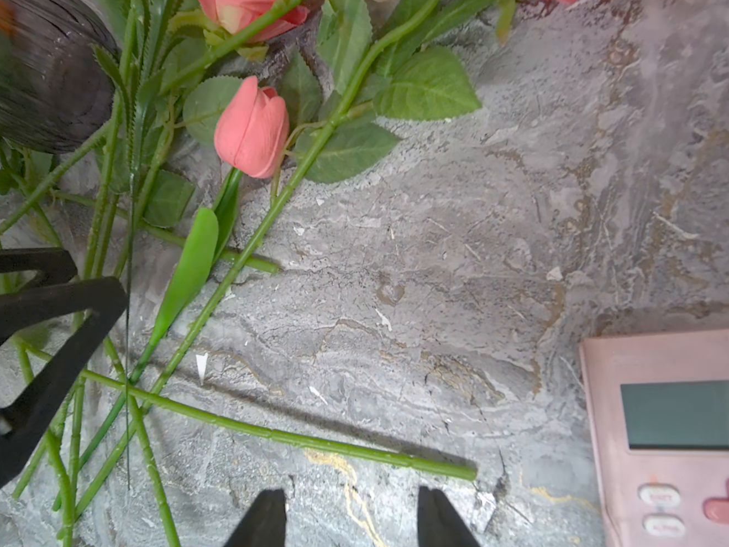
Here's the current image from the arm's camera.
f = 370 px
Hand placement for shoving the pink bud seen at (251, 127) away from the gripper: right or left side of it, from the camera's view?
Right

In photo terms, if a rope tied to the pink bud is pulled rightwards, does the pink bud move toward the centre or away from the centre?
Toward the centre

